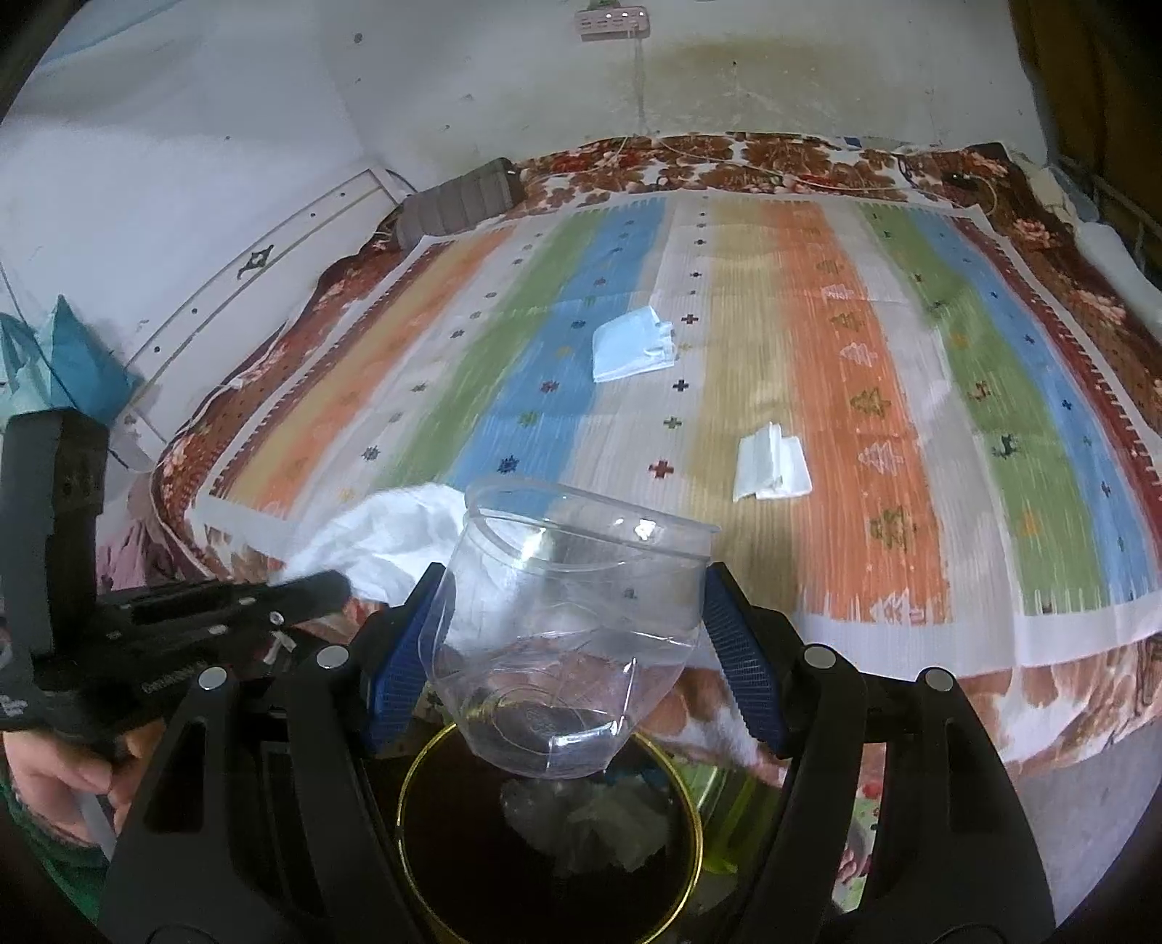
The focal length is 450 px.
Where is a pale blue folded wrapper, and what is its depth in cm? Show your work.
Position in the image: (630, 346)
Opposite edges: (592, 352), (672, 333)
Size in pixels = sqrt((672 - 592)^2 + (352 - 333)^2) = 82 px
True size ≈ 9.2 cm
Distance from the camera = focal length * true size / size in pixels = 450 * 9.2 / 82 = 50.5 cm
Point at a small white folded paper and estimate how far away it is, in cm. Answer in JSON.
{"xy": [770, 464], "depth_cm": 31.1}
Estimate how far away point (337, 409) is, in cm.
58.6
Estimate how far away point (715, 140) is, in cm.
87.7
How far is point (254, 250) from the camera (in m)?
0.921
